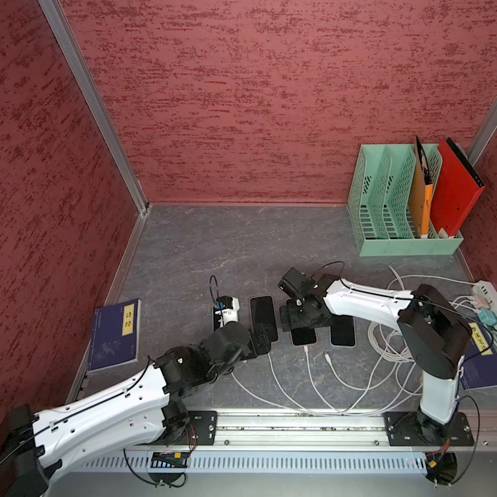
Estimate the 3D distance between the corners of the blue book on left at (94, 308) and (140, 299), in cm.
13.6
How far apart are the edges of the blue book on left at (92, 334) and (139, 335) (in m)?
0.138
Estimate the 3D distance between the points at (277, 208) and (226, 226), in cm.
21.1
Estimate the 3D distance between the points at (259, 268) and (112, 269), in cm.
50.1
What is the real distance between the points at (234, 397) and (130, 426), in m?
0.280
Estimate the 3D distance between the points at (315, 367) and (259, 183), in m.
0.676
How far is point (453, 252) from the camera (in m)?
1.082
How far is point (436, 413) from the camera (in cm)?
62.7
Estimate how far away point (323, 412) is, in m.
0.782
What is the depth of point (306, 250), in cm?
110.4
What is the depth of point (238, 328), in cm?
61.3
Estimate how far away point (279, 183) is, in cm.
119.4
